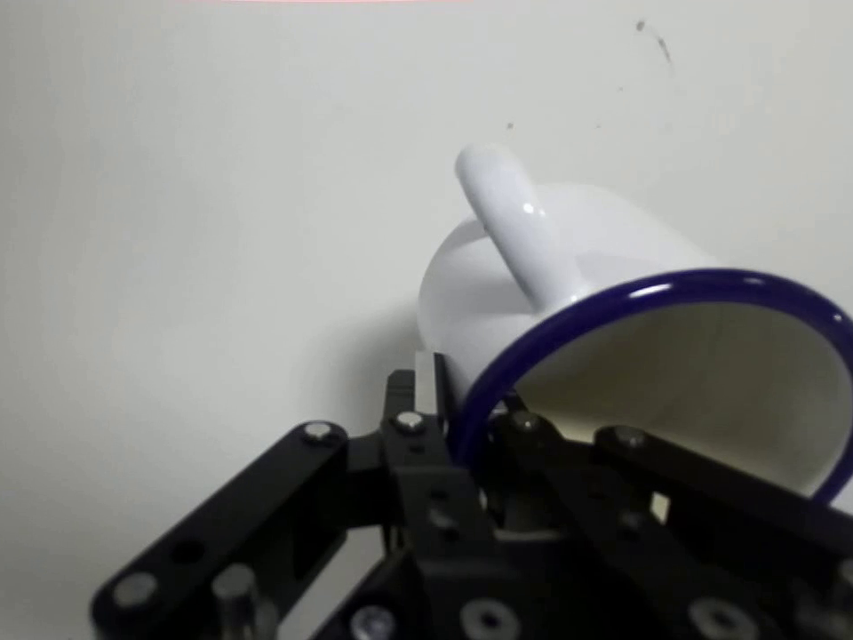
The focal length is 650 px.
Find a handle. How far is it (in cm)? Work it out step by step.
Position in the image: (518, 222)
Opposite edges: (491, 240), (544, 211)
Apparent size = √((544 − 491)² + (240 − 211)²) = 60 px
Actual size ≈ 1.3 cm
Distance = focal length × actual size / apparent size = 650 × 1.3 / 60 = 14.1 cm
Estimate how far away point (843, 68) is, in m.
0.240
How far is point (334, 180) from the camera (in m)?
0.261
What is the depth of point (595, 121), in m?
0.249
